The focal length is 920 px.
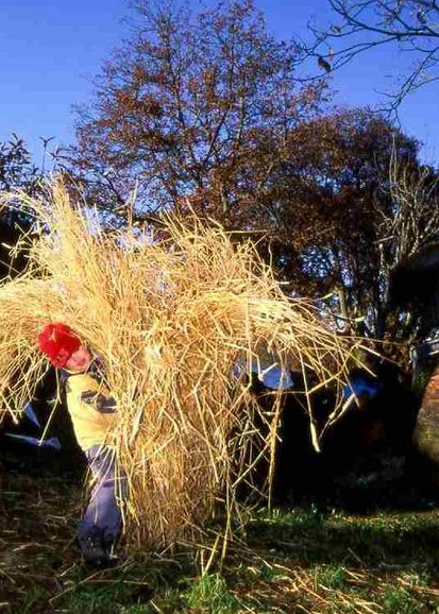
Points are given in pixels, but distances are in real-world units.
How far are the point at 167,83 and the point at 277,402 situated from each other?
1919 cm

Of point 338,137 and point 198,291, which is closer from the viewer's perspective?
point 198,291

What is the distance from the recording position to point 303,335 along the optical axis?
4263 mm

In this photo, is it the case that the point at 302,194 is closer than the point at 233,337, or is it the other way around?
the point at 233,337

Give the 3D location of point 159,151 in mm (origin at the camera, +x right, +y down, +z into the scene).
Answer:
(-1438, -3763, 22292)

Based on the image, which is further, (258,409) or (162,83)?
(162,83)

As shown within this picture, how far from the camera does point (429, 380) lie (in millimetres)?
9447

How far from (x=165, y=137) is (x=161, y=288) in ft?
59.0

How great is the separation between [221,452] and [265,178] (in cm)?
1759

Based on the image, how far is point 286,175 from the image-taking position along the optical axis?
22462 mm

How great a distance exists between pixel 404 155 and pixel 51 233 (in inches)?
825

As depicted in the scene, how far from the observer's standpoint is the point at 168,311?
4.64m

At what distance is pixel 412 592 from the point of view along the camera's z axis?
5101mm

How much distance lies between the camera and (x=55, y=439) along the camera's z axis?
8636 millimetres

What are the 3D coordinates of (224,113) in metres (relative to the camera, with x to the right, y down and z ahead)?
(0.13, -4.63, 22.00)

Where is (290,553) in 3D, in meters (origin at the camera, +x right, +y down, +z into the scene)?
(0.43, 1.48, 5.57)

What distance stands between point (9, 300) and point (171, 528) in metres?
1.51

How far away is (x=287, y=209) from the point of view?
880 inches

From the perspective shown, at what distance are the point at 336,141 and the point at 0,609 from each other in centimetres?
2036

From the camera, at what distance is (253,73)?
73.7 ft

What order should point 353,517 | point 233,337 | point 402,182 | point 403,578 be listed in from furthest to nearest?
1. point 402,182
2. point 353,517
3. point 403,578
4. point 233,337

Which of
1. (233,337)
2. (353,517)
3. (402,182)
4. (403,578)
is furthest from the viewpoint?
(402,182)

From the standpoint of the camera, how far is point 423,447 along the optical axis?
902cm
